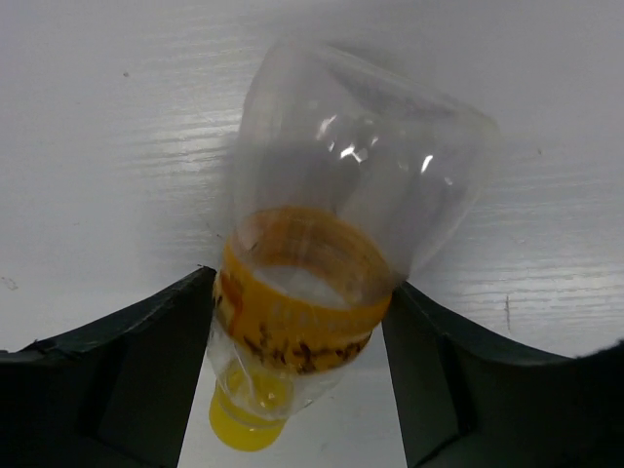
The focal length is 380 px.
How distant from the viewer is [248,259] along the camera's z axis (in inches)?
4.37

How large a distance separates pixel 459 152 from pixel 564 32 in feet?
0.167

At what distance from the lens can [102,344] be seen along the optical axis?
0.075m

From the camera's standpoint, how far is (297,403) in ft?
0.424

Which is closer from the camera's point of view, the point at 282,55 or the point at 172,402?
the point at 172,402

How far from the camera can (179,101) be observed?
13.8 cm

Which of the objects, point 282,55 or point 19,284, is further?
point 19,284

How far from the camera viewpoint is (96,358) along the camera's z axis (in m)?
0.070

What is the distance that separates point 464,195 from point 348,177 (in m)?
0.045

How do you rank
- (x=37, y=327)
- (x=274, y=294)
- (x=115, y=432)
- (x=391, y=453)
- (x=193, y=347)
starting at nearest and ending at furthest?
1. (x=115, y=432)
2. (x=274, y=294)
3. (x=193, y=347)
4. (x=37, y=327)
5. (x=391, y=453)

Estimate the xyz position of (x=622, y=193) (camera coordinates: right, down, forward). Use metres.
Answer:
(0.120, -0.017, 0.146)

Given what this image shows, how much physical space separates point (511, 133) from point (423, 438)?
109 millimetres

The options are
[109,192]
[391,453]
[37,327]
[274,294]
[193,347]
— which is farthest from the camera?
[391,453]

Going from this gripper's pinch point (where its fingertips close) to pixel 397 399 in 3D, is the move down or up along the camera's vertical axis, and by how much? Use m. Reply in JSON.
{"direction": "down", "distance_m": 0.036}

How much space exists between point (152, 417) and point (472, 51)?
15.0 cm

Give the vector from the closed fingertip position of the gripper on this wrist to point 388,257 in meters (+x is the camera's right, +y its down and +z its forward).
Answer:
(0.037, -0.009, 0.004)

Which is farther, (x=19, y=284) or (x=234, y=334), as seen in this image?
(x=19, y=284)

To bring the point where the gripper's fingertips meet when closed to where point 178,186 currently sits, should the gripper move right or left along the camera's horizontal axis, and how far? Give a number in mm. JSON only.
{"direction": "left", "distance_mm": 45}

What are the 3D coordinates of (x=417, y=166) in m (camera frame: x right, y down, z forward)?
(0.039, -0.026, 0.141)

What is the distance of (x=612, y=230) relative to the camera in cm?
15.1

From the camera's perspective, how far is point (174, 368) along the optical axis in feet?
0.361

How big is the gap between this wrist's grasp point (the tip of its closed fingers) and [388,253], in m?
0.038

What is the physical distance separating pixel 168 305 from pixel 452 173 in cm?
10.9

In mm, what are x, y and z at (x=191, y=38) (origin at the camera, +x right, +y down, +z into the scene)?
(-42, -69, 131)

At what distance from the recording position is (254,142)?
140mm

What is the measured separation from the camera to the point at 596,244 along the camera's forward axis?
15.3cm

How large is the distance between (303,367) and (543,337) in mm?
119
